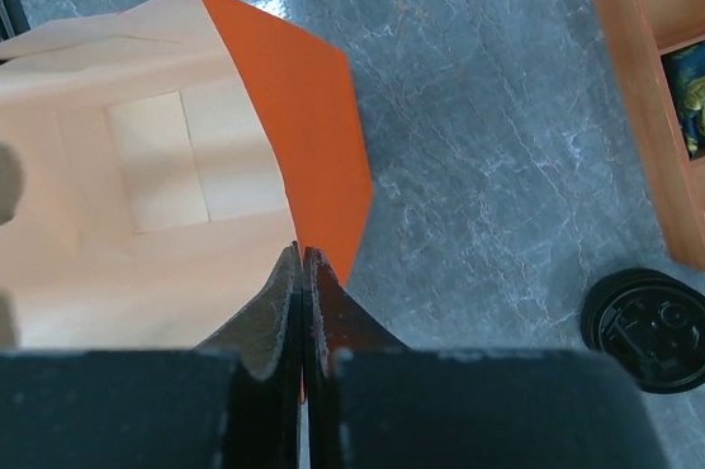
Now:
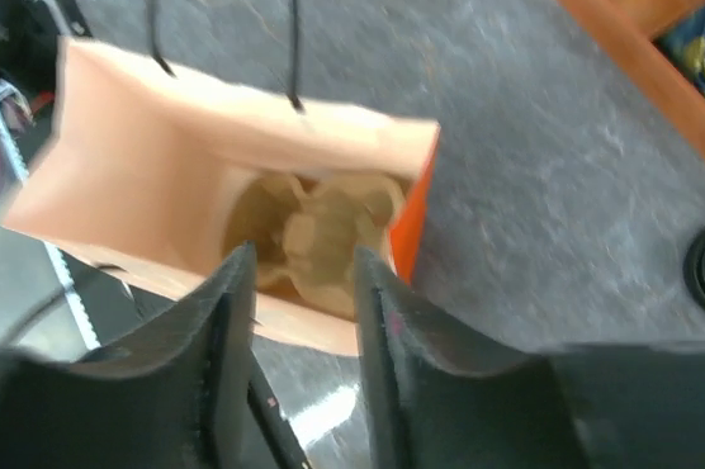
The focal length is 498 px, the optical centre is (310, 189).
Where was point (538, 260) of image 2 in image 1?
[451, 260]
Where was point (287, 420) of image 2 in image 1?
hidden
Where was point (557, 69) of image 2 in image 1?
[547, 49]
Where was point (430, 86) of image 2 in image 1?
[397, 28]
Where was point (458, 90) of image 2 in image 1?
[428, 43]
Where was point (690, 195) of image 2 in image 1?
[622, 230]
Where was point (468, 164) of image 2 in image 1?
[412, 137]
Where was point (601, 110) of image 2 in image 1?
[575, 114]
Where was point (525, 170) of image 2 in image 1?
[471, 161]
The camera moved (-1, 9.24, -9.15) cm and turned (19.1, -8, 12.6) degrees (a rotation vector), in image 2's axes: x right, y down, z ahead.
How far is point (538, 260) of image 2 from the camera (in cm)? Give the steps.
Same point in image 1: (451, 260)
Lens distortion: small
Corrected for the turn = (451, 260) rotated by (-19.1, 8, -12.6) degrees = (584, 405)
Shift in y = 405 - 260 = 145 px
Pixels from centre = 405 - 189 = 216 px
Depth = (focal length · move down - pixels from centre · move ahead) / shift = (498 · 9.24 - 216 · (-9.15)) / 145 = (4601.52 - (-1976.4)) / 145 = 6577.92 / 145 = 45.4 cm
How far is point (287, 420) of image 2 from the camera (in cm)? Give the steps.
Same point in image 1: hidden, so can't triangulate
Estimated depth ≈ 46.9 cm
